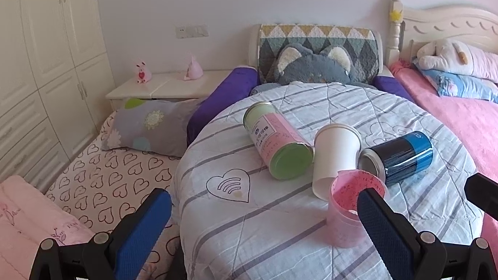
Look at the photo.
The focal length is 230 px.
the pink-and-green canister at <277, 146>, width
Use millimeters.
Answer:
62 millimetres
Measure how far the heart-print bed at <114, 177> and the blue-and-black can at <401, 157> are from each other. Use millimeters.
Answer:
1154 millimetres
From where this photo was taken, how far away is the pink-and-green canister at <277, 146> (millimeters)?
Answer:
292 millimetres
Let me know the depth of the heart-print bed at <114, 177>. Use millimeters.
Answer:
921 millimetres
